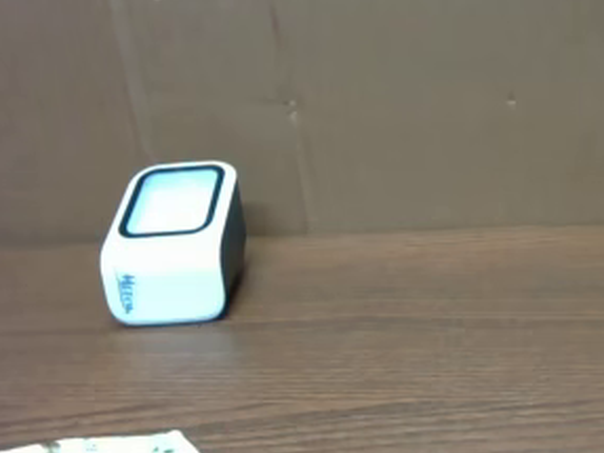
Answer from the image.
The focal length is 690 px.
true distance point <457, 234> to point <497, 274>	9 cm
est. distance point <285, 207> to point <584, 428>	38 cm
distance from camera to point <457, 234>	61 cm
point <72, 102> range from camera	68 cm
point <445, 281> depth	53 cm
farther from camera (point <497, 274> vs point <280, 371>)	point <497, 274>
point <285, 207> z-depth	67 cm
